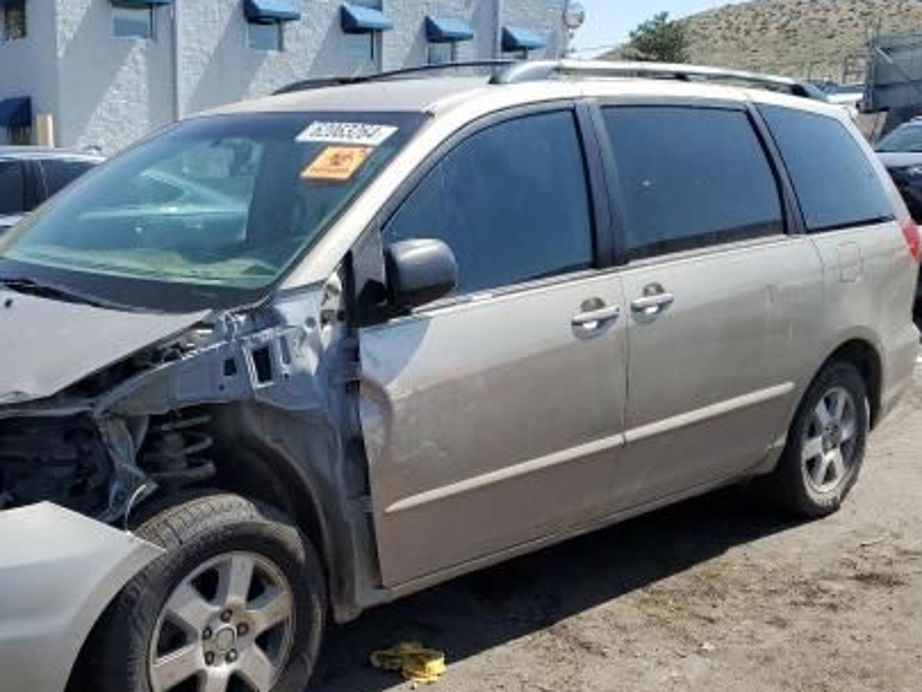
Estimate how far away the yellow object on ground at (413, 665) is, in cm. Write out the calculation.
Opposite edges: (374, 651), (441, 677)
True span ≈ 23.9 cm
Span in pixels = √((441 − 374)² + (677 − 651)²) = 72 px
Focal length ≈ 1200 px
Depth = focal length × true span ÷ span in pixels = 1200 × 23.9 ÷ 72 = 398.3 cm
